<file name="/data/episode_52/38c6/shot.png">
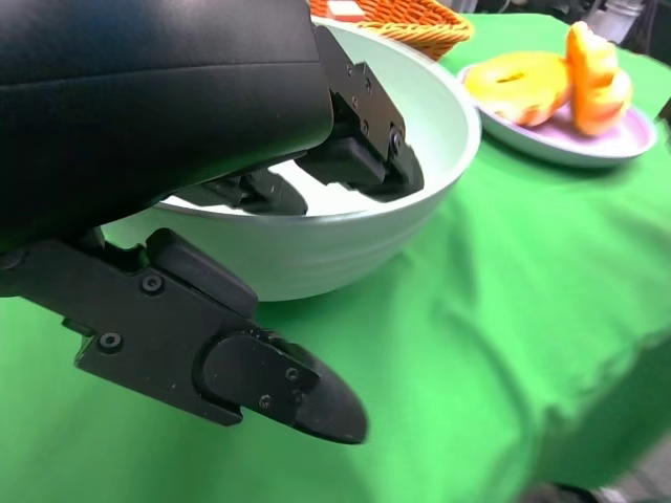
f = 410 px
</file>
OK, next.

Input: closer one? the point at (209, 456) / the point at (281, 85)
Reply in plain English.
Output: The nearer to the camera, of the point at (209, 456) and the point at (281, 85), is the point at (281, 85).
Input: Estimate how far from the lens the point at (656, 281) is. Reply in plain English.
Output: The camera's distance to the point at (656, 281) comes out to 0.279 m.
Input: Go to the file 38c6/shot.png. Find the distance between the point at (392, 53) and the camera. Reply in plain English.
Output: In camera coordinates, the point at (392, 53) has a depth of 0.212 m.
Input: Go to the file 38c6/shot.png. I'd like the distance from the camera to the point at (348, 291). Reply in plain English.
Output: Measured from the camera, the point at (348, 291) is 0.234 m away.
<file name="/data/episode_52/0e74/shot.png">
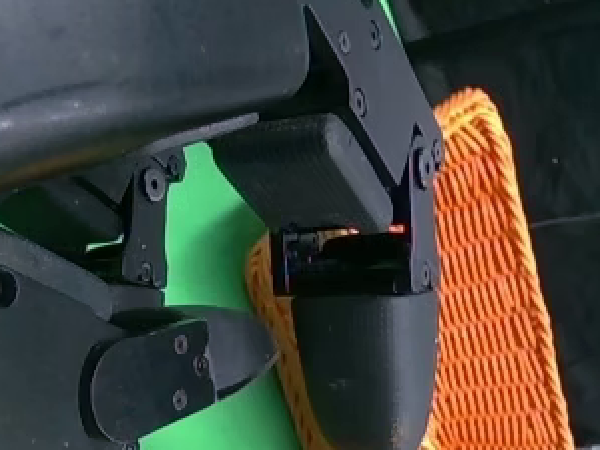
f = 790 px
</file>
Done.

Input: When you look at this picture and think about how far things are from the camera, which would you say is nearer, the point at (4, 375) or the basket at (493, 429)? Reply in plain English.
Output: Of the basket at (493, 429) and the point at (4, 375), the one nearer the lens is the point at (4, 375).
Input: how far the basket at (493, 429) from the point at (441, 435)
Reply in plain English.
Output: The actual distance between the basket at (493, 429) and the point at (441, 435) is close to 0.034 m.
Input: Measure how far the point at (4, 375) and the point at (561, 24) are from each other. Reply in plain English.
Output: The distance from the point at (4, 375) to the point at (561, 24) is 0.823 m.
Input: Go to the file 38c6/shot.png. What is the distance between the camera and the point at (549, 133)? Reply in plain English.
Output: The camera is separated from the point at (549, 133) by 0.405 m.
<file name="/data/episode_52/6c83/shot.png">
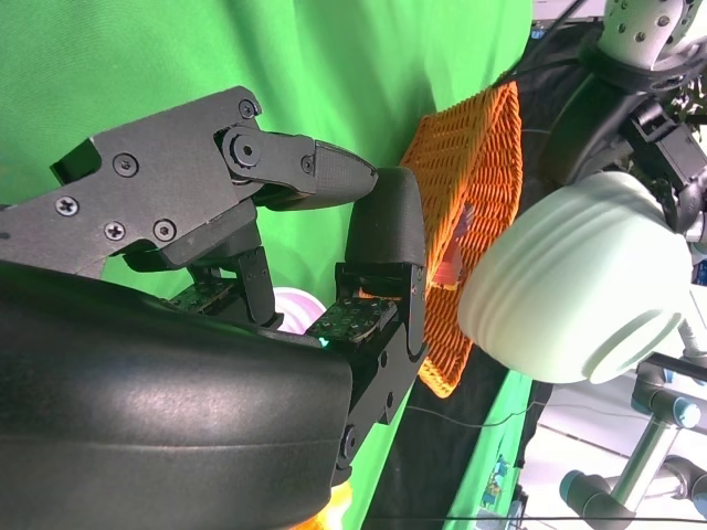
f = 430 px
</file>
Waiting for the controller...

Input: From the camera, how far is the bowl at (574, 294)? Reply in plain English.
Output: From the viewpoint of this photo, the bowl at (574, 294) is 0.309 m away.
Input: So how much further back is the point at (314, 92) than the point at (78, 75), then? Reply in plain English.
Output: Relative to the point at (78, 75), the point at (314, 92) is further back by 0.125 m.
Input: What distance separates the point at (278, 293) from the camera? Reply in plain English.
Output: Looking through the camera, the point at (278, 293) is about 0.270 m away.
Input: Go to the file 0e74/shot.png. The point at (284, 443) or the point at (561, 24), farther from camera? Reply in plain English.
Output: Out of the point at (284, 443) and the point at (561, 24), the one further from the camera is the point at (561, 24).
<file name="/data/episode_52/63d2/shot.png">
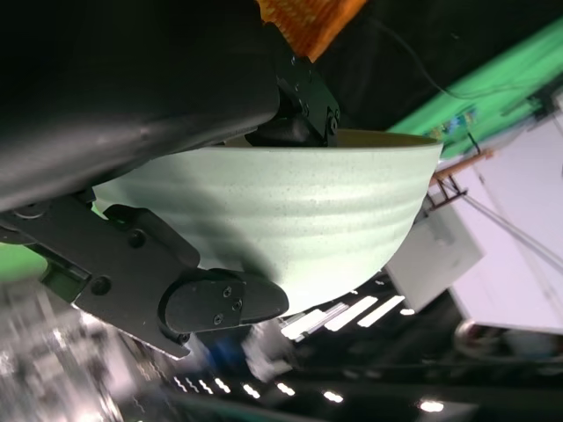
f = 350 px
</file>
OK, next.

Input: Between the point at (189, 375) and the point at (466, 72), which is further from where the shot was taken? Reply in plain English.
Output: Measured from the camera, the farther of the point at (466, 72) and the point at (189, 375) is the point at (189, 375).
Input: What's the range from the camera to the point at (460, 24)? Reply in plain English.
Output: The picture puts the point at (460, 24) at a depth of 0.595 m.
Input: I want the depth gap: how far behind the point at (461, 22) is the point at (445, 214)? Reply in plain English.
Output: The depth of the point at (445, 214) exceeds that of the point at (461, 22) by 0.714 m.
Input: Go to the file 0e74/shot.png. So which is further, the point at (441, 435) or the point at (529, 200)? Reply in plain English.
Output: Of the two, the point at (441, 435) and the point at (529, 200), the farther is the point at (529, 200).
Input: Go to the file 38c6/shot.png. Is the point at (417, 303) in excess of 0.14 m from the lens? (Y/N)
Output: Y
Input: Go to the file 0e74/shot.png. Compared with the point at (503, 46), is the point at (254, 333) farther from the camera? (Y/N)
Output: N
